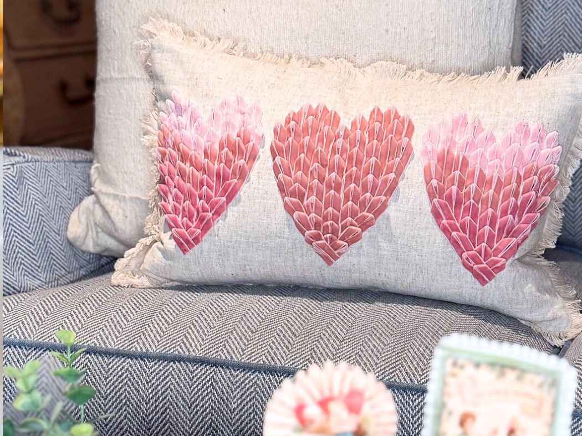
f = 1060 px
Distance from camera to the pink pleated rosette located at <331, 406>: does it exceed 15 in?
Yes.
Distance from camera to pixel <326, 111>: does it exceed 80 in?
No.
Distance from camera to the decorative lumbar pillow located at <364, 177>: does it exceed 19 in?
Yes.
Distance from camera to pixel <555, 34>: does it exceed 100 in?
No.
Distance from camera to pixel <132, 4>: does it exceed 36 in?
Yes.
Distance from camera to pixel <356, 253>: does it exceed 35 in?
Yes.
